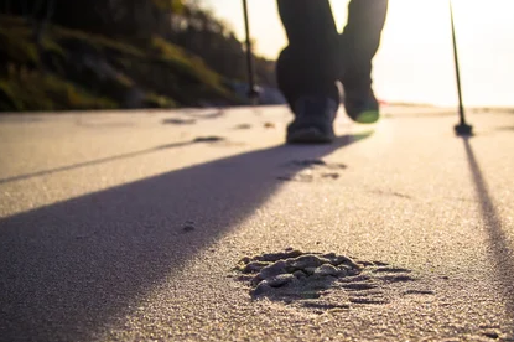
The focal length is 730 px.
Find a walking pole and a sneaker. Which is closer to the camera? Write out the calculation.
Walking pole: pixel (462, 123), depth ≈ 195.5 cm
Sneaker: pixel (312, 120), depth ≈ 164.1 cm
Compare the depths: 164.1 < 195.5
Closer: sneaker
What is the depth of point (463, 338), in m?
0.51
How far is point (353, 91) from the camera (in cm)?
196.5
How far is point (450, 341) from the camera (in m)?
0.51
